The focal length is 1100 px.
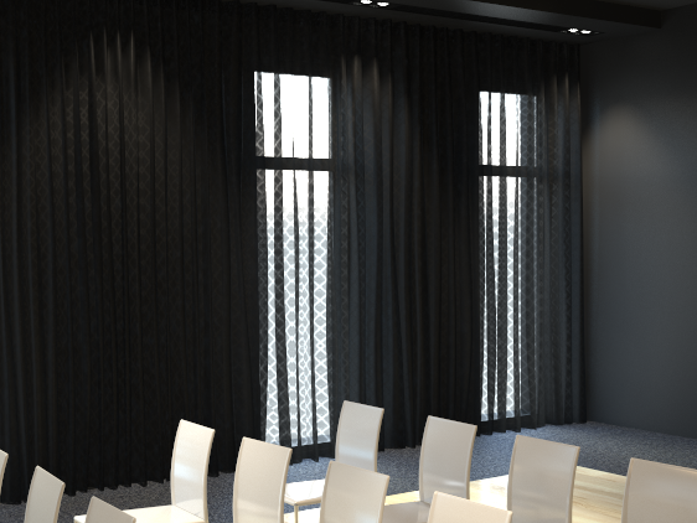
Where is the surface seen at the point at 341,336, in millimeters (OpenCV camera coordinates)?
(-54, 589, 8589)

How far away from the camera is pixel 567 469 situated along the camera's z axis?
4.47 m

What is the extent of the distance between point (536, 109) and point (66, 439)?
5017mm

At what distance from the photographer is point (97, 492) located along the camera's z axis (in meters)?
7.56

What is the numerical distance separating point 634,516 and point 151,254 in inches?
174

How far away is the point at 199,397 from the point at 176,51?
2454mm

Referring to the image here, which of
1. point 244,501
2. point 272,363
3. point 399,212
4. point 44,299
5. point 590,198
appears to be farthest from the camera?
point 590,198

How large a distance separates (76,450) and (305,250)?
228 cm

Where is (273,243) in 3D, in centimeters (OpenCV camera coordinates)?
(-56, -13, 822)

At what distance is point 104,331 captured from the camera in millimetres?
7555

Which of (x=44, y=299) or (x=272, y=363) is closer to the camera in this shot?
(x=44, y=299)

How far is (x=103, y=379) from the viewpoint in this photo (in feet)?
24.4

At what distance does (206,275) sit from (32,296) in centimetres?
128

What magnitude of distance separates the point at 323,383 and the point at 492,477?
5.06ft

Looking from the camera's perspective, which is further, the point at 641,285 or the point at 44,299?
the point at 641,285

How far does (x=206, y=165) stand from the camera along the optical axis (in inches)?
310

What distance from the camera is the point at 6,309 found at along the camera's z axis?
7088mm

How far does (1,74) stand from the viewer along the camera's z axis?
720 centimetres

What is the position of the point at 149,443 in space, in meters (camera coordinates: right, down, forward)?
(-1.42, 1.29, 7.77)

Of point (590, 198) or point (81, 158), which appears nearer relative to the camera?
point (81, 158)

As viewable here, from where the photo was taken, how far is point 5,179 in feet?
23.7

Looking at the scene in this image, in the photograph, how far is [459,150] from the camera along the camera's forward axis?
9290mm

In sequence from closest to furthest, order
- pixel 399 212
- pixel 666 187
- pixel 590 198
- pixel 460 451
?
1. pixel 460 451
2. pixel 399 212
3. pixel 666 187
4. pixel 590 198
